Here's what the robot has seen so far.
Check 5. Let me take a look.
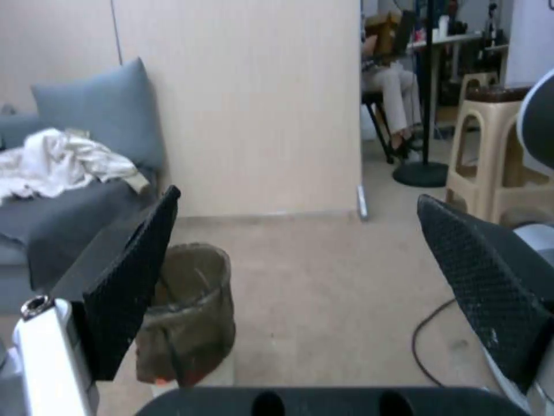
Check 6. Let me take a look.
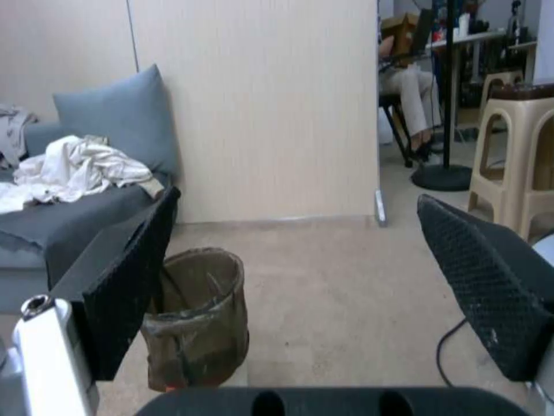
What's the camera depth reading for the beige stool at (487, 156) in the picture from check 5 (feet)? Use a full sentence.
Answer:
From where the picture was taken, the beige stool at (487, 156) in the picture from check 5 is about 3.7 ft away.
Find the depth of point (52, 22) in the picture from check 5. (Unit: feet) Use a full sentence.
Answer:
The distance from the camera to point (52, 22) in the picture from check 5 is 5.0 ft.
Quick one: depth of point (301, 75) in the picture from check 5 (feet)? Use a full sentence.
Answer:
From the lens, point (301, 75) in the picture from check 5 is about 4.6 ft away.
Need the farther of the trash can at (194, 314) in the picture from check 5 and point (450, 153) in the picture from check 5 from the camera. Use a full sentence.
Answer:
Of the trash can at (194, 314) in the picture from check 5 and point (450, 153) in the picture from check 5, the more remote from the camera is point (450, 153) in the picture from check 5.
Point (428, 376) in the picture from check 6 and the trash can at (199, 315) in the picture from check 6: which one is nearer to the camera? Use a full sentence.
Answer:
The nearer to the camera, of point (428, 376) in the picture from check 6 and the trash can at (199, 315) in the picture from check 6, is the trash can at (199, 315) in the picture from check 6.
